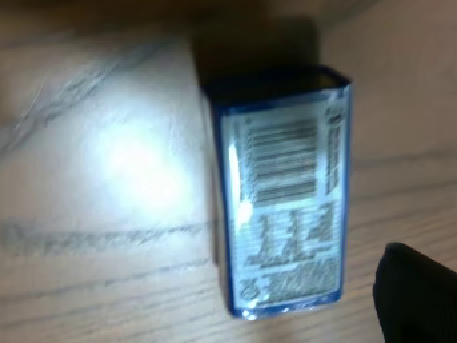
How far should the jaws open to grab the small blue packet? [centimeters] 3.6
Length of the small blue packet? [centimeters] 7.8
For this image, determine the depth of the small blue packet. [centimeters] 12.1
